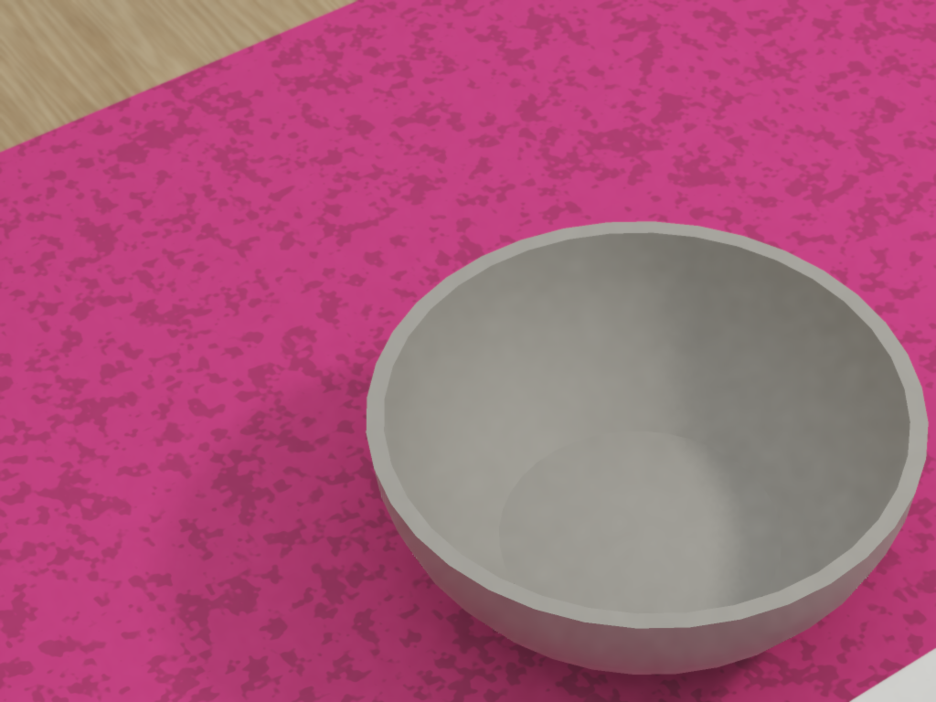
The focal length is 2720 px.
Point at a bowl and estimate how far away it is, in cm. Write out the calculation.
Position in the image: (645, 443)
Endpoints: (369, 447), (926, 447)
Span in the image = 926 - 369 = 557 px
True span ≈ 9.3 cm
Depth = focal length · true span / span in the image = 2720 · 9.3 / 557 = 45.4 cm
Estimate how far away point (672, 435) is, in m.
0.499
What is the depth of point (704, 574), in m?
0.475
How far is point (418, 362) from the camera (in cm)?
47.8
